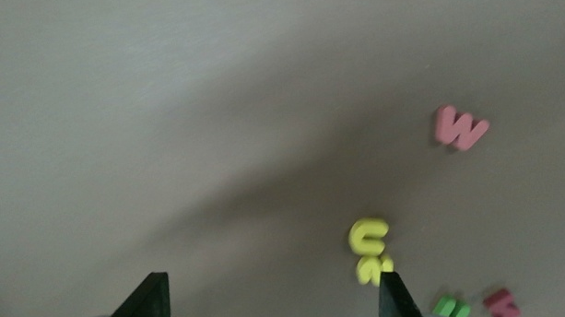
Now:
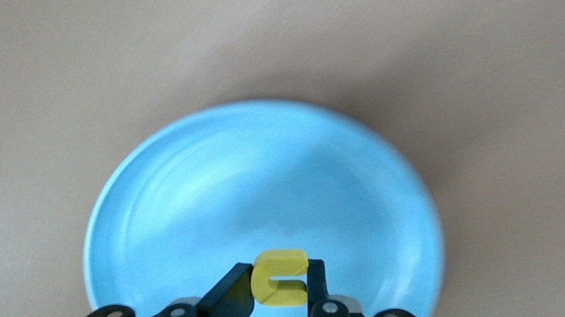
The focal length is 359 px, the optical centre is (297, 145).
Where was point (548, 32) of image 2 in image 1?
[61, 204]
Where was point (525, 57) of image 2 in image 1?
[42, 222]
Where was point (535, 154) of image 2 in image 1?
[64, 298]
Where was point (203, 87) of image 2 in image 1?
out of view
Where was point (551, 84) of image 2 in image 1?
[70, 244]
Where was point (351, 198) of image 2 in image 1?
out of view
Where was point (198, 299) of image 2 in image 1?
on the gripper
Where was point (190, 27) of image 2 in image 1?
out of view
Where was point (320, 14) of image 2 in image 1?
out of view
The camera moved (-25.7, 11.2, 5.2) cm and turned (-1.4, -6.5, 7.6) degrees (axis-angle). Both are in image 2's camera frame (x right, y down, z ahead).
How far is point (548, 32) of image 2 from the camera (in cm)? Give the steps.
Match in image 1: (61, 204)
Lens distortion: small
Without the rotation = (61, 204) rotated by (1.4, 6.5, -7.6) degrees = (125, 218)
Parallax in x = 125 - 548 = -423 px
Pixels from centre = 125 - 297 = -172 px
Depth = (focal length * move right - pixels from centre * move ahead) / parallax = (359 * (-25.7) - (-172) * 5.2) / (-423) = (-9226.3 - (-894.4)) / (-423) = -8331.9 / (-423) = 19.7 cm
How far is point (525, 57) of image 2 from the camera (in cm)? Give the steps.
Match in image 1: (42, 222)
Lens distortion: small
Without the rotation = (42, 222) rotated by (1.4, 6.5, -7.6) degrees = (111, 236)
Parallax in x = 111 - 525 = -414 px
Pixels from centre = 111 - 297 = -186 px
Depth = (focal length * move right - pixels from centre * move ahead) / parallax = (359 * (-25.7) - (-186) * 5.2) / (-414) = (-9226.3 - (-967.2)) / (-414) = -8259.1 / (-414) = 19.9 cm
